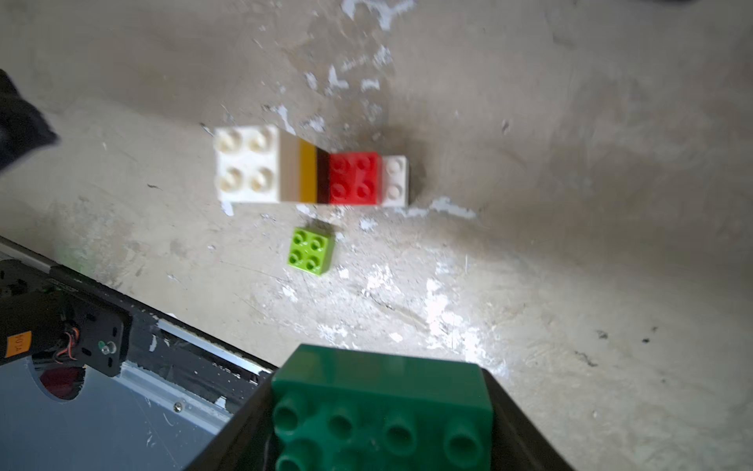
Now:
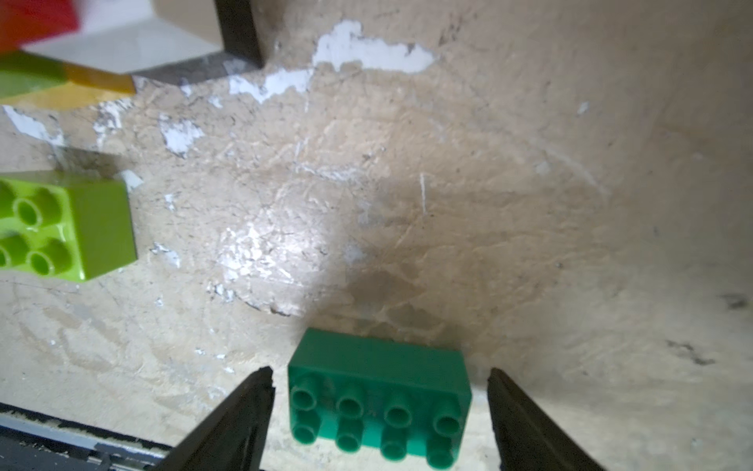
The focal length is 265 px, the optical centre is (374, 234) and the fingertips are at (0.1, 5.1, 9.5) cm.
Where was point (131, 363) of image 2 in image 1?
[302, 323]
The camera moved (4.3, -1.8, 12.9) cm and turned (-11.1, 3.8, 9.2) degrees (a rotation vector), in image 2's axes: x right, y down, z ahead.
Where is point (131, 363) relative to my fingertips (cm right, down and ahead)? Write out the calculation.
Same point in image 1: (302, 323)
Lens distortion: small
Corrected for the turn = (302, 323) rotated by (11.1, -3.8, -9.2) degrees = (298, 281)
Parallax in x = 298 - 131 = 167 px
Pixels from centre = 298 - 374 = -76 px
Depth = (focal length * move right - pixels from centre * move ahead) / parallax = (265 * 4.3 - (-76) * 12.9) / 167 = (1139.5 - (-980.4)) / 167 = 2119.9 / 167 = 12.7 cm
Right of the camera ~ -11.7 cm
Down from the camera ~ 5.8 cm
Offset = (right, down, depth) - fingertips = (-11.7, 5.8, 12.7) - (0.1, 5.1, 9.5) = (-11.8, 0.7, 3.2) cm
Between the fingers? no
